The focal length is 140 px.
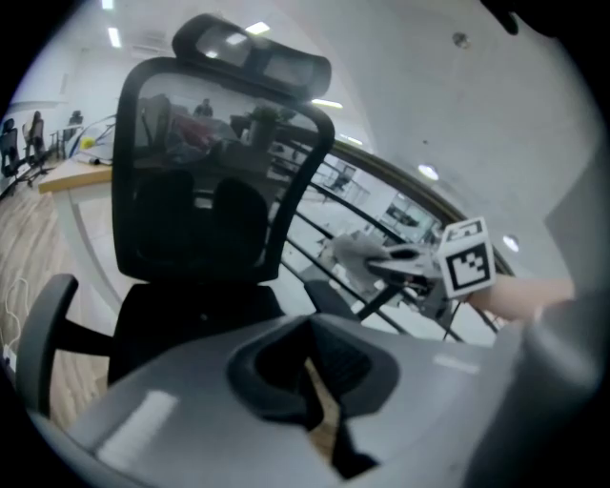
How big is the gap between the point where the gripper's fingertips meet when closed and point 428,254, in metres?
0.20

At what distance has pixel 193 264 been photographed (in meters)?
0.31

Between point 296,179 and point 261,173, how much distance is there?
9.3cm

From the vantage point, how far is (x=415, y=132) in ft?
8.09

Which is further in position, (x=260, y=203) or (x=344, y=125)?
(x=344, y=125)

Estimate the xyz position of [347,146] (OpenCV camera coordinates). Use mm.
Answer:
(178, -420, 527)

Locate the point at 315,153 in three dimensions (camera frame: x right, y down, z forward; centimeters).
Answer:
(2.5, -24.0, 34.1)

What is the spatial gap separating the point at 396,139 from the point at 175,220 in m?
5.03

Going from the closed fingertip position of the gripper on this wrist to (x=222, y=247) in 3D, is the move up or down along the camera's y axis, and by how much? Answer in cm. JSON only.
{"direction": "up", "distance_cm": 4.6}

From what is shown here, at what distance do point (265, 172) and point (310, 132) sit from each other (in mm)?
155

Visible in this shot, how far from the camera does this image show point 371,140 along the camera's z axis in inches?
120.37

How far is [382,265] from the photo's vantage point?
218mm

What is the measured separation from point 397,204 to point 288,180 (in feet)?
18.66

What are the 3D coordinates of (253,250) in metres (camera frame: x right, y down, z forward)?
(-0.145, 0.016, 0.380)

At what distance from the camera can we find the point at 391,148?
358.8 cm

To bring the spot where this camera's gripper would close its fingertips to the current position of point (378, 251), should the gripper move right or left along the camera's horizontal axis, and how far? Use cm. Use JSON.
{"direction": "right", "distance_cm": 11.7}

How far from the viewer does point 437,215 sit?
421 mm

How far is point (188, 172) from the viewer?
8.93 inches

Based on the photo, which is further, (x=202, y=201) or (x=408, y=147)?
(x=408, y=147)

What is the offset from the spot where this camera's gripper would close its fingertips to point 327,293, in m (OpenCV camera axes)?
(0.046, 0.068, 0.232)

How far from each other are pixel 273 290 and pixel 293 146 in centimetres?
46.3

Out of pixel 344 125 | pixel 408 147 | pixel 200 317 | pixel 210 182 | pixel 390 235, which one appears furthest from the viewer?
pixel 344 125

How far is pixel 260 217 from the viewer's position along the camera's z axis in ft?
1.15

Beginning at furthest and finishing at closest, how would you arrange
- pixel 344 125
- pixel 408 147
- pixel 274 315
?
pixel 344 125, pixel 408 147, pixel 274 315

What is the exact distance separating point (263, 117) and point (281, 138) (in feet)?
0.21

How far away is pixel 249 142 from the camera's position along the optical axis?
26.3 cm

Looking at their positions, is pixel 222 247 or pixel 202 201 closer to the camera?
pixel 202 201
